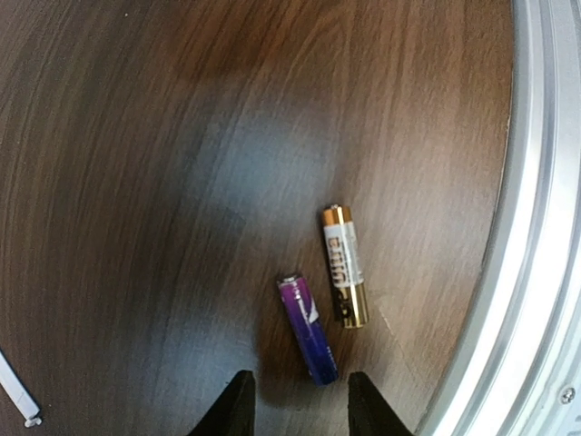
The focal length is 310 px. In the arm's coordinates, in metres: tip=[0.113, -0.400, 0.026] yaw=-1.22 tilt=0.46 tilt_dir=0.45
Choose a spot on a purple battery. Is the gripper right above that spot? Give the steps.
Purple battery: at (297, 299)
Where the gripper would land: (303, 369)
Offset right in the picture ≈ -0.003 m
Offset up in the picture ≈ 0.028 m
Picture right, in the arm's axes = (cos(yaw), sin(yaw)) = (cos(-1.22), sin(-1.22)) = (0.344, -0.939)
Picture up, in the arm's axes = (-sin(yaw), cos(yaw)) = (0.939, 0.344)
Move = offset right × picture right + offset up × picture up = -0.003 × (0.344, -0.939) + 0.028 × (0.939, 0.344) = (0.025, 0.012) m
Goal = tip + move = (0.113, -0.400) + (0.025, 0.012) = (0.138, -0.388) m
Length of the move = √(0.025² + 0.012²) = 0.028 m
Lined up (within 0.02 m)? 0.028 ≥ 0.02, so no
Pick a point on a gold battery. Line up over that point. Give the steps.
Gold battery: at (349, 302)
Where the gripper would land: (303, 369)
Offset right in the picture ≈ 0.015 m
Offset up in the picture ≈ 0.027 m
Picture right, in the arm's axes = (cos(yaw), sin(yaw)) = (cos(-1.22), sin(-1.22)) = (0.344, -0.939)
Picture up, in the arm's axes = (-sin(yaw), cos(yaw)) = (0.939, 0.344)
Move = offset right × picture right + offset up × picture up = 0.015 × (0.344, -0.939) + 0.027 × (0.939, 0.344) = (0.031, -0.005) m
Goal = tip + move = (0.113, -0.400) + (0.031, -0.005) = (0.144, -0.405) m
Length of the move = √(0.031² + (-0.005)²) = 0.031 m
Lined up already (within 0.02 m)? 0.031 ≥ 0.02, so no
